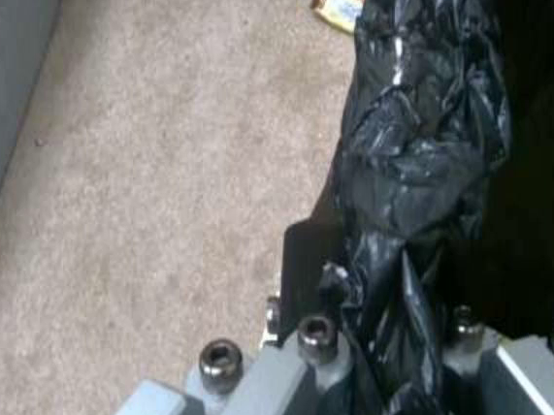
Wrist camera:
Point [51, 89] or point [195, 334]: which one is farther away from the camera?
Point [51, 89]
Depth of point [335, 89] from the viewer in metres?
0.597 metres
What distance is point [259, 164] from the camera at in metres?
0.569 metres
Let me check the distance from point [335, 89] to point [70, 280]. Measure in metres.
0.358 metres
